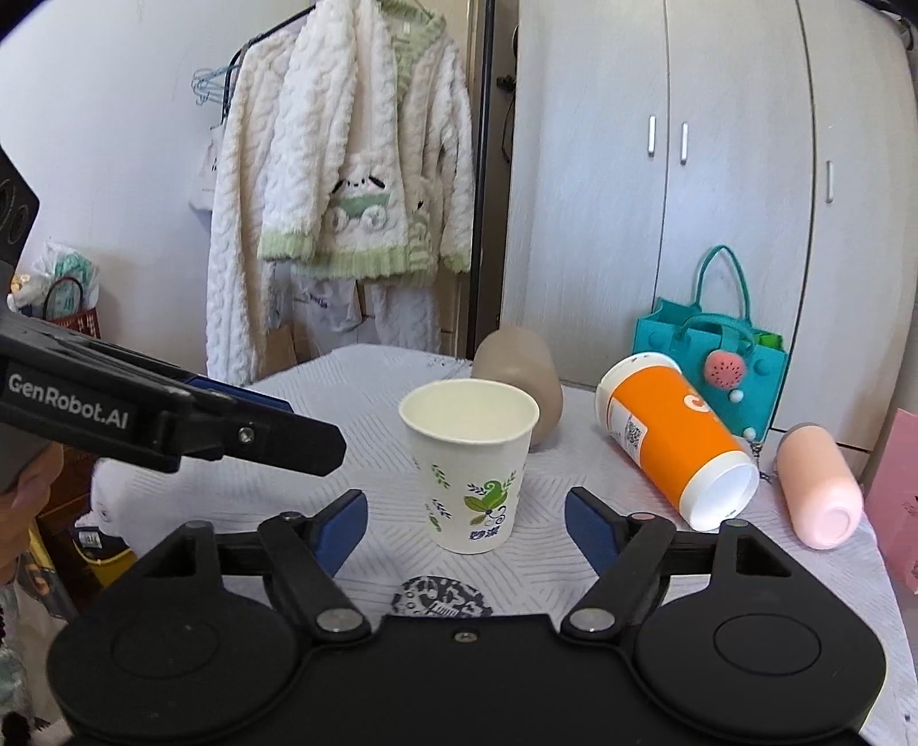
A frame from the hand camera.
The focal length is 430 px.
Q1. Someone behind the camera is looking at the white paper cup @ (x=482, y=475). Which way should they turn their head to see the orange cup @ (x=648, y=407), right or left?
A1. right

Q2. In top-left-origin pixel coordinates, is the y of the white paper cup @ (x=482, y=475) minus the y of the beige cup @ (x=514, y=356) negative or positive?
A2. positive

Q3. Scanning the photo from the right edge inward, does the orange cup @ (x=648, y=407) show up earlier than the white paper cup @ (x=482, y=475)?
A3. yes

